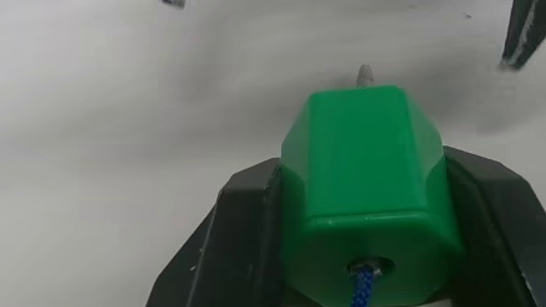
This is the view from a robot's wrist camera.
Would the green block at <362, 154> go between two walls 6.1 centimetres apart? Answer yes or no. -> yes
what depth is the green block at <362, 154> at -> 8.0 centimetres
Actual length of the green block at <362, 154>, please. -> 3.9 centimetres
